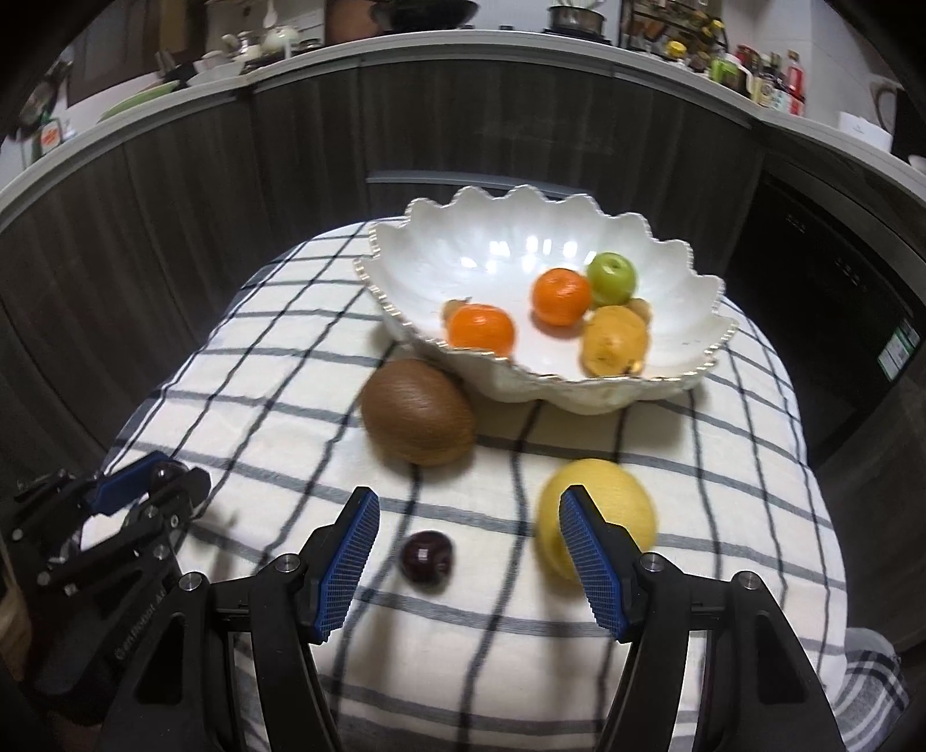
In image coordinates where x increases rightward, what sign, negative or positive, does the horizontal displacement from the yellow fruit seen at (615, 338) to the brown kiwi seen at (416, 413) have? Negative
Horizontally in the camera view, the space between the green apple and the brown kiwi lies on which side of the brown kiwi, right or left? Right
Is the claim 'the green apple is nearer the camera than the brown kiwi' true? No
